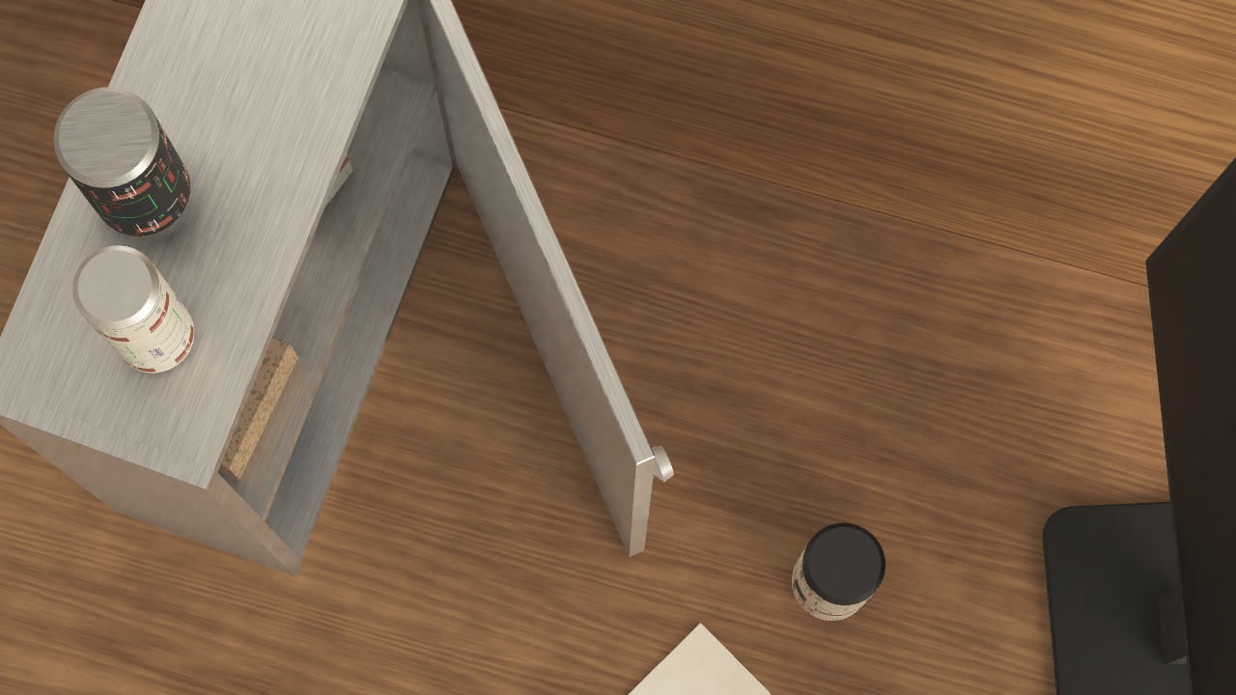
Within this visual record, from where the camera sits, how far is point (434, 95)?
1840 millimetres

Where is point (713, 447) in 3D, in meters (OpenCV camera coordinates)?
(0.082, 0.086, 2.002)

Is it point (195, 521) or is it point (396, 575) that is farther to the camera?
point (396, 575)

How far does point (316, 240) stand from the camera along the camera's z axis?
1799 millimetres

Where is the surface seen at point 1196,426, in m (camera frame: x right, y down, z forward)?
(0.440, 0.060, 1.774)

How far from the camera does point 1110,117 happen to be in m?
2.03

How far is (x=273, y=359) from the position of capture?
5.673ft

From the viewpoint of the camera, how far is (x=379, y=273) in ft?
6.62

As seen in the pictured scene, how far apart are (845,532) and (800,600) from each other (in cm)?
11.0

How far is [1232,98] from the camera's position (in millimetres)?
1920

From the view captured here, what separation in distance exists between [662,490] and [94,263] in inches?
27.20

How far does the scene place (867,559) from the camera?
185.8 cm

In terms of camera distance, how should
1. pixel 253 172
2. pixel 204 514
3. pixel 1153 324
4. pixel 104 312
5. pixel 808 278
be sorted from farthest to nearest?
pixel 808 278
pixel 1153 324
pixel 204 514
pixel 253 172
pixel 104 312

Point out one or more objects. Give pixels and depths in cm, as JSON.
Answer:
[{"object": "can", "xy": [122, 161], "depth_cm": 145.6}]

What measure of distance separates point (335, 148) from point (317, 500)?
1.558ft

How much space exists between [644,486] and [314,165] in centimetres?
32.1

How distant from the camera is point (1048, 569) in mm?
1971

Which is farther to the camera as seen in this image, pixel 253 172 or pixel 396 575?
pixel 396 575
